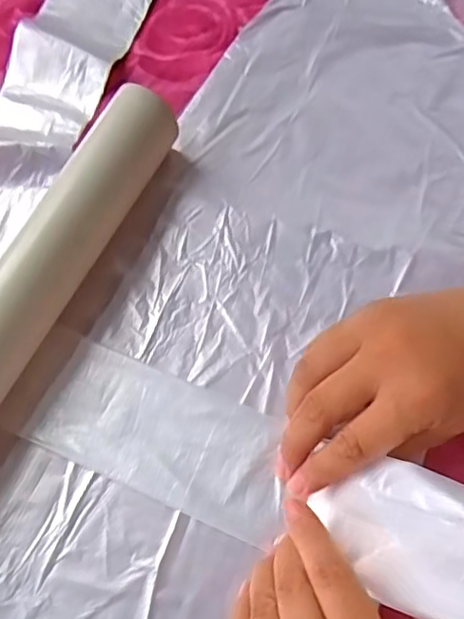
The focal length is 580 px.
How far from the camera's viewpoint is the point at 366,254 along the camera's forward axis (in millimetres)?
327

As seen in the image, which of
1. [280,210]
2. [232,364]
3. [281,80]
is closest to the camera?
[232,364]

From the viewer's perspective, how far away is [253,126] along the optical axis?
366mm

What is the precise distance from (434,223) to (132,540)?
9.22 inches

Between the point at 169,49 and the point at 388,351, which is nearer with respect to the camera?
the point at 388,351

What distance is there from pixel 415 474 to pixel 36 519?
18.0 cm

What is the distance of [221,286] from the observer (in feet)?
1.06

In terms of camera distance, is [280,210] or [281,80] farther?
[281,80]

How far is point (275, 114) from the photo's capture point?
37.0cm

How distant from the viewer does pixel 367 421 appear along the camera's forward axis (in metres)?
0.24

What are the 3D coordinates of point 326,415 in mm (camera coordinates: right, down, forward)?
(41, 47, 247)

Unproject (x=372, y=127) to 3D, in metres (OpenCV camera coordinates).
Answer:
(0.082, -0.102, 0.364)

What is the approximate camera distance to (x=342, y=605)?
20.3 centimetres

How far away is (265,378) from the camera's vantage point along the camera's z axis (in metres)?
0.30

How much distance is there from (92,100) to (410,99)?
18.8 cm

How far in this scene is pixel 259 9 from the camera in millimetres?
409

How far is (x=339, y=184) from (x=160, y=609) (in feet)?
0.81

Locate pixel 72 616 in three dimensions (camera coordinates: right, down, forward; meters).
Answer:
(-0.075, 0.144, 0.249)

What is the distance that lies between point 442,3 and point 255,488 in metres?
0.33

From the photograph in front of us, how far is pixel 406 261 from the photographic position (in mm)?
323

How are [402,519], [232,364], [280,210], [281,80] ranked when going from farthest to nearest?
1. [281,80]
2. [280,210]
3. [232,364]
4. [402,519]

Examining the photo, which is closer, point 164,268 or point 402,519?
point 402,519

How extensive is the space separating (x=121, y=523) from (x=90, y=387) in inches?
2.85
